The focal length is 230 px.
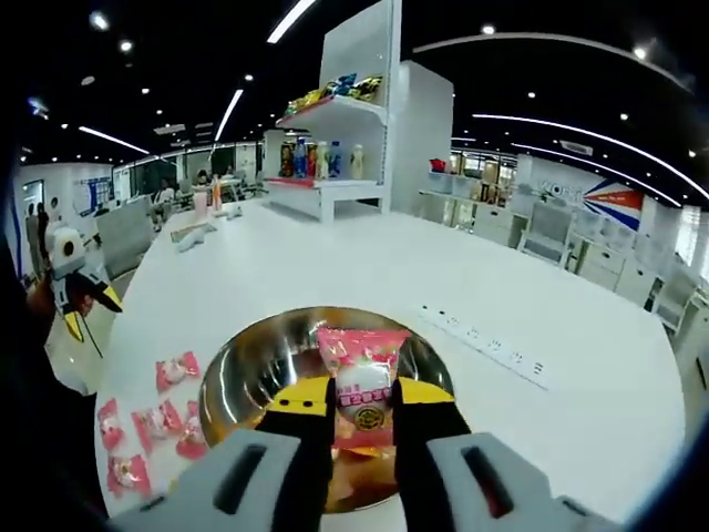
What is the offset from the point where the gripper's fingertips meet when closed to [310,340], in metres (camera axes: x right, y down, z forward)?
(-0.066, 0.019, 0.097)

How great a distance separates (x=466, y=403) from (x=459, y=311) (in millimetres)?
202

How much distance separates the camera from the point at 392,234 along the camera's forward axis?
2.709 feet

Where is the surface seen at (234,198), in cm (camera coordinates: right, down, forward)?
(-334.4, -176.3, 516.8)

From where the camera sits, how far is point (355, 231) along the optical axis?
84.0cm

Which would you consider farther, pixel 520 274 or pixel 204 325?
pixel 520 274

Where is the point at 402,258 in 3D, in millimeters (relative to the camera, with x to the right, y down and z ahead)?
(102, -23, 620)

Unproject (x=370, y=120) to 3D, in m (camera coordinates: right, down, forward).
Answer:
(0.029, -0.700, 0.956)

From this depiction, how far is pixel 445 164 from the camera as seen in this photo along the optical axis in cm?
240.2

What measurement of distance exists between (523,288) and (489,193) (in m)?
1.98

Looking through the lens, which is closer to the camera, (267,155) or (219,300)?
(219,300)

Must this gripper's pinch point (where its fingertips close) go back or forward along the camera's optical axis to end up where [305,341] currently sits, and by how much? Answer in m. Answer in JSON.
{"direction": "forward", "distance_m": 0.095}

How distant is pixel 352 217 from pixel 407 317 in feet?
2.41

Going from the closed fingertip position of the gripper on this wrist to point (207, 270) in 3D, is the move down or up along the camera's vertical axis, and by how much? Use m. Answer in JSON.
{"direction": "up", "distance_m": 0.047}

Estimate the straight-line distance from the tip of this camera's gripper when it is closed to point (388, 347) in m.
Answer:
0.01

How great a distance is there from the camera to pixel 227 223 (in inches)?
37.27

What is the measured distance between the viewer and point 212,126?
4.82 meters

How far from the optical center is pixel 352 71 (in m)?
0.99

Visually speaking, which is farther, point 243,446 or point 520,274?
point 520,274

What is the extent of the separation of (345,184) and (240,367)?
87.9 cm

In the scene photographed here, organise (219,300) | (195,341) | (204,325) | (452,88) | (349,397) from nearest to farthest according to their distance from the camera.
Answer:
(349,397) → (195,341) → (204,325) → (219,300) → (452,88)

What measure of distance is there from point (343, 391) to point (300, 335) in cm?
13.8

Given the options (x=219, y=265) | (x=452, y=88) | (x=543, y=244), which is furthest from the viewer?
(x=452, y=88)

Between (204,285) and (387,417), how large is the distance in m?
0.51

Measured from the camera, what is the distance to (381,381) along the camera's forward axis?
105mm

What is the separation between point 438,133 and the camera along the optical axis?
2779 mm

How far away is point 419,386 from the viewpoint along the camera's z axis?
0.10m
